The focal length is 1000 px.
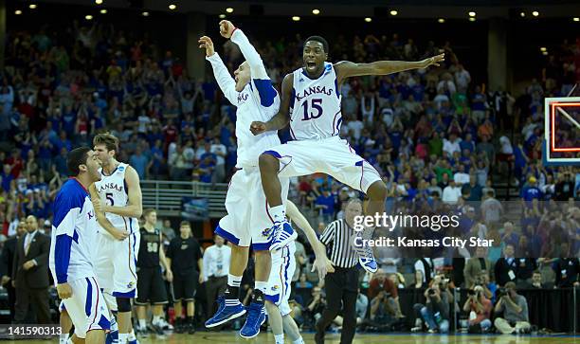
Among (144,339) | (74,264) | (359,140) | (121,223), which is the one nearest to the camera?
(74,264)

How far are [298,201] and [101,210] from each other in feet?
35.4

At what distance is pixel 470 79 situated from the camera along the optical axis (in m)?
32.7

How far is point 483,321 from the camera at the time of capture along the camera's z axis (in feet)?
63.3

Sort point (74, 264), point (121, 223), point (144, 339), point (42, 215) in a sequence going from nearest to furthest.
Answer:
1. point (74, 264)
2. point (121, 223)
3. point (144, 339)
4. point (42, 215)

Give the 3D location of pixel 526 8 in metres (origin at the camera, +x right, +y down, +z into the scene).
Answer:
(7.51, -5.21, 31.64)

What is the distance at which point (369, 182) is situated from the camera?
982cm

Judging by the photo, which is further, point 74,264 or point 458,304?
point 458,304

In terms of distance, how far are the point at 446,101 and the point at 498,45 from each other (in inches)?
206

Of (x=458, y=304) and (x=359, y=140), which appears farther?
(x=359, y=140)

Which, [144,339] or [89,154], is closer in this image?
[89,154]

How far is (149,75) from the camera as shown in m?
29.6

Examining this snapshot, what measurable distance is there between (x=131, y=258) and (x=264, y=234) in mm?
3125

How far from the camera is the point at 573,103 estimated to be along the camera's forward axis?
690 inches

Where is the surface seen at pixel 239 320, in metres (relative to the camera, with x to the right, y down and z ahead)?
(-1.03, 3.02, 20.22)

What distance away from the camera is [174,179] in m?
25.1

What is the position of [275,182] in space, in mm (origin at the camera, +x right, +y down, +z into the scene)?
(-143, 102, 9711)

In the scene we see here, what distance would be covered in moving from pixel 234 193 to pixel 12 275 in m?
9.88

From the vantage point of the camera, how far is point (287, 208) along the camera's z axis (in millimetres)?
11672

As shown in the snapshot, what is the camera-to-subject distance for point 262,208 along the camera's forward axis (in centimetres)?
1021

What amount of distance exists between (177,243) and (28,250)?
2979 mm

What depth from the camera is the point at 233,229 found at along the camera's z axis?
10484mm

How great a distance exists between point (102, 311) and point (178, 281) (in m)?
9.96
